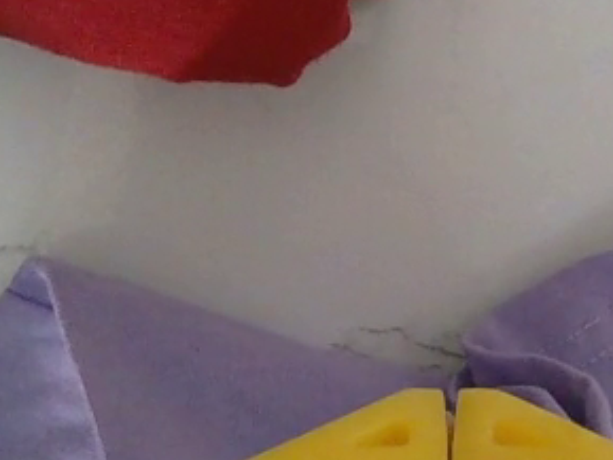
Operator: How far from the camera would you say point (111, 431) is (cm)?
Robot: It's 18.1 centimetres away.
Operator: How far away from the viewer does point (64, 227) sit (cm)?
Robot: 18.3 centimetres or so.
Operator: What's the depth of point (191, 422) in this frame (cm)?
Robot: I'd estimate 18.2 centimetres.
Operator: Guess how far point (26, 128) is from the lens. Give it in cm.
Robot: 17.9 centimetres or so.
Operator: Estimate depth: point (234, 198). Give it in cm.
Robot: Close to 18.1 centimetres.
Operator: How far do you reckon point (440, 20) is from point (234, 198) (cm)?
Robot: That's roughly 5.8 centimetres.
Operator: Straight-line distance, point (64, 227) to point (26, 128) (cm)?
Robot: Around 2.2 centimetres.
